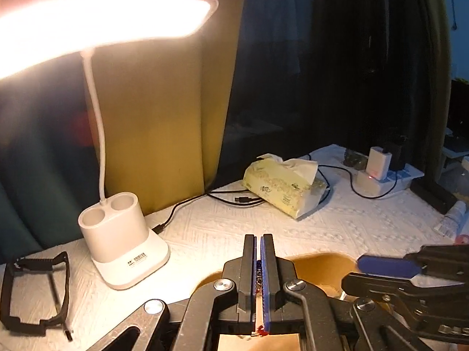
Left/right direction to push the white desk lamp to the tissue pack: right.
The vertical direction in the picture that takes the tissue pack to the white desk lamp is down.
